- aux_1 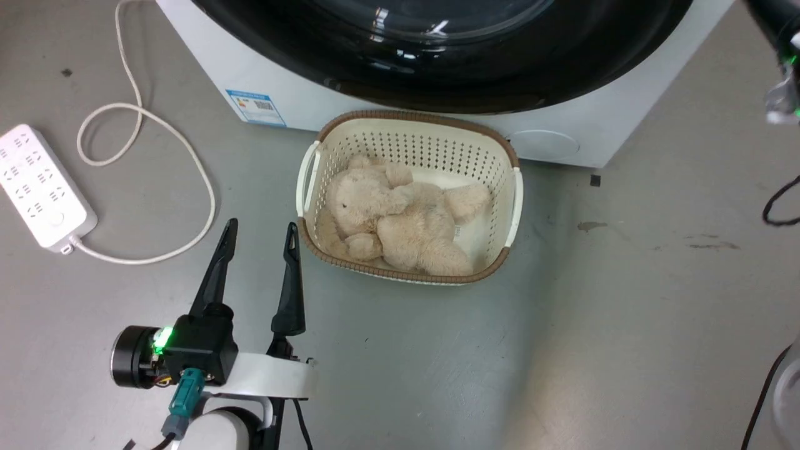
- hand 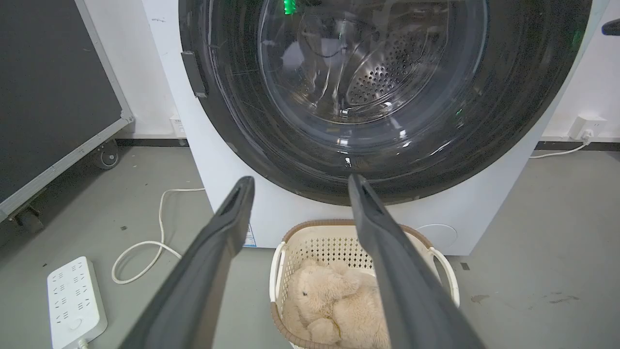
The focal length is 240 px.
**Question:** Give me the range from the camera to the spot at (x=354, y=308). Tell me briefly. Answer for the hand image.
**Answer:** Estimated at 40.8 centimetres.

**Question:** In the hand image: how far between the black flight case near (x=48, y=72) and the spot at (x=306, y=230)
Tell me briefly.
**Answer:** Around 94.3 centimetres, point to point.

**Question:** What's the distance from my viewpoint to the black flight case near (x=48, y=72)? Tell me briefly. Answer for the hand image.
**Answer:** 69.7 centimetres, roughly.

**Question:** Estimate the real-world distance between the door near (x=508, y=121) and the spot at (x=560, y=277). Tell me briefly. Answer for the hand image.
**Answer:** They're about 51.9 centimetres apart.

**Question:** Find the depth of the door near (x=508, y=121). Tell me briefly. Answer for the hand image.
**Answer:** It's roughly 31.2 centimetres from the lens.

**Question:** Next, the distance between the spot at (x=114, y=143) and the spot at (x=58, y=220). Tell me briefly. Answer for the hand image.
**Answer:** Estimated: 37.2 centimetres.

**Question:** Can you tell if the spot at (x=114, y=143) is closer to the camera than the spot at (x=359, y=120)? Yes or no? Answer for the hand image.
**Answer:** no

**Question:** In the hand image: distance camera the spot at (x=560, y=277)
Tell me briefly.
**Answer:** About 53.3 centimetres from the camera.

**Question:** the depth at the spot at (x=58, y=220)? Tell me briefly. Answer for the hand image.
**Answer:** 77.8 centimetres, roughly.

